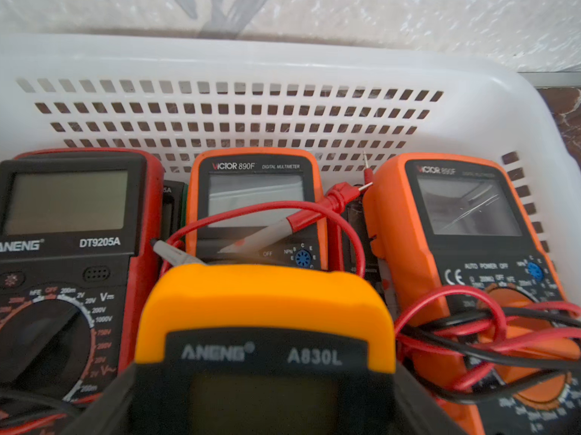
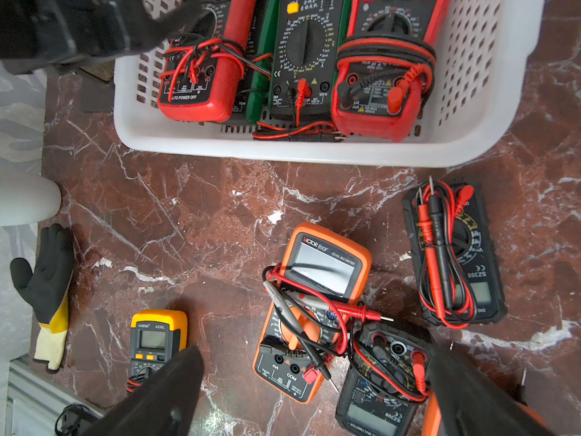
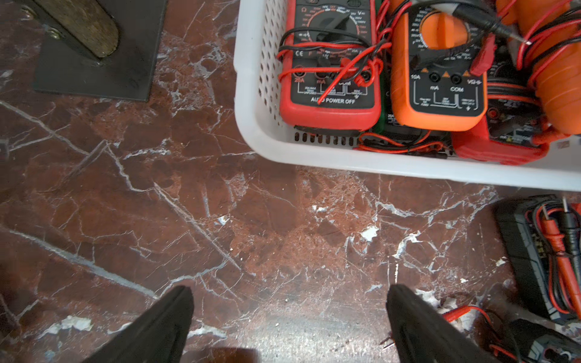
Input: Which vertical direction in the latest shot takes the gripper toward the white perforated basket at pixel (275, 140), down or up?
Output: Up
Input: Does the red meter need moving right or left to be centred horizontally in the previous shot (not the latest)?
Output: Left
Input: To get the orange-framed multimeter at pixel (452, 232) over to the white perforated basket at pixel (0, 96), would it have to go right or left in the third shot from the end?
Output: Left
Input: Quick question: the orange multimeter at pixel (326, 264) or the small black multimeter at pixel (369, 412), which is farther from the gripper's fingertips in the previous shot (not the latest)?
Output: The small black multimeter
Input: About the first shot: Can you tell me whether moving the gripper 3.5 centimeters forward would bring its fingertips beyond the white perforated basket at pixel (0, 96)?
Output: No
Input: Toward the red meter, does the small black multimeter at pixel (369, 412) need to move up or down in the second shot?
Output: Up
